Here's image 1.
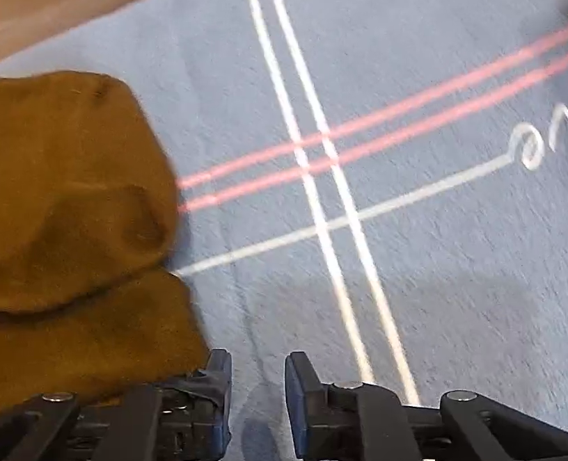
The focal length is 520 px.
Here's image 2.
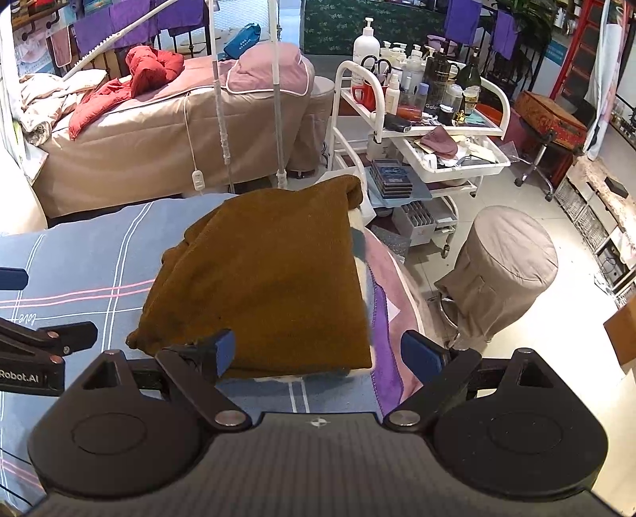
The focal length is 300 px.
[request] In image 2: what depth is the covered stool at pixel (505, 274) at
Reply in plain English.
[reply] Its depth is about 65 cm.
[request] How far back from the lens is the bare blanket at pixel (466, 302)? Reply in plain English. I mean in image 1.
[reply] Estimated at 17 cm.
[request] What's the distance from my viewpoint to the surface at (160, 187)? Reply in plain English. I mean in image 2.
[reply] Depth: 109 cm.
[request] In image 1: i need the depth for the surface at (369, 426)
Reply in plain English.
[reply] Somewhere near 8 cm.
